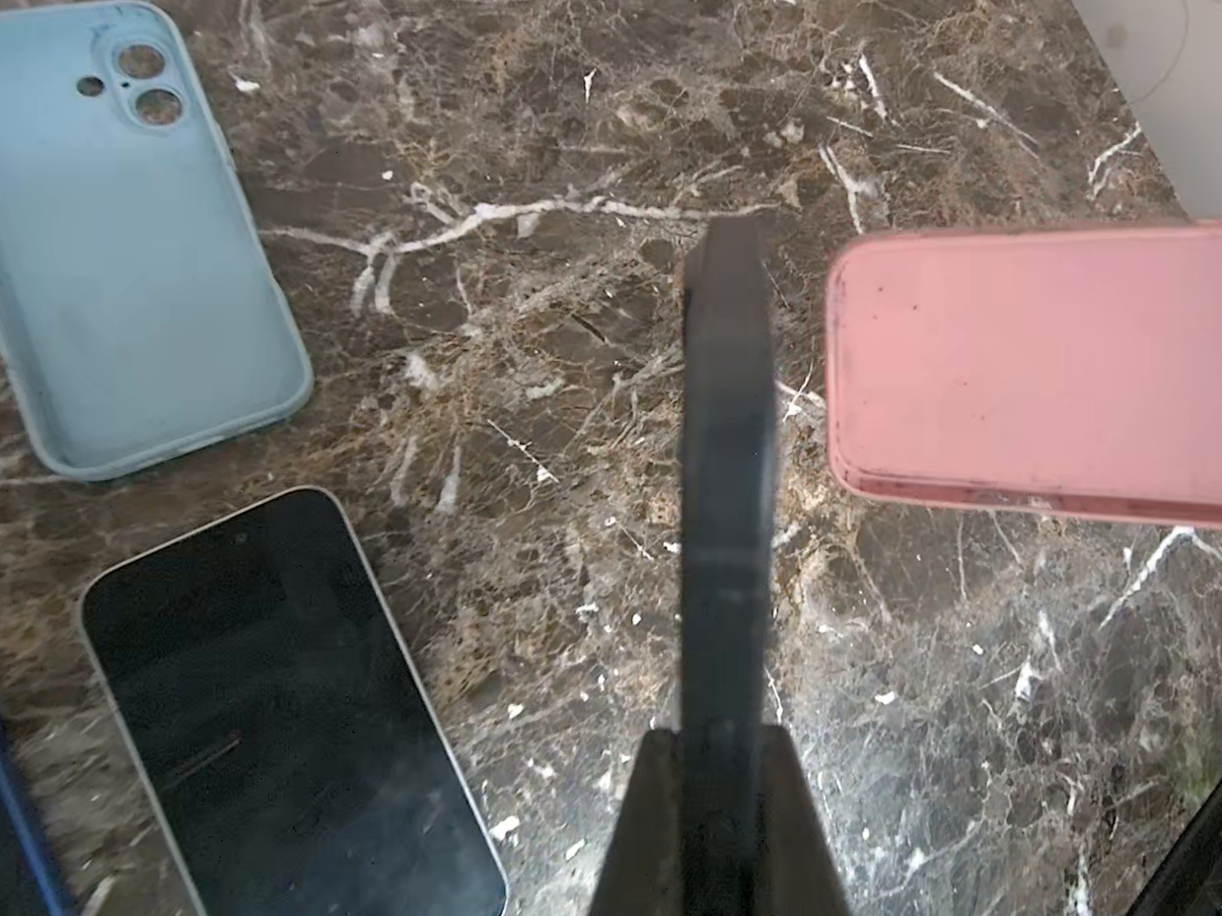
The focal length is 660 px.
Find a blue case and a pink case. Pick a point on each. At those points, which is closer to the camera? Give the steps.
Blue case: at (135, 306), depth ~ 21.9 cm
Pink case: at (1062, 372), depth ~ 17.1 cm
Depths: 17.1 < 21.9
Closer to the camera: pink case
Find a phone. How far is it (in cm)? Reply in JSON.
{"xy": [313, 799], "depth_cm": 20.1}
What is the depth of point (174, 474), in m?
0.214
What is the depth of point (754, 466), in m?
0.052
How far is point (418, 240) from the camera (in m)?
0.263
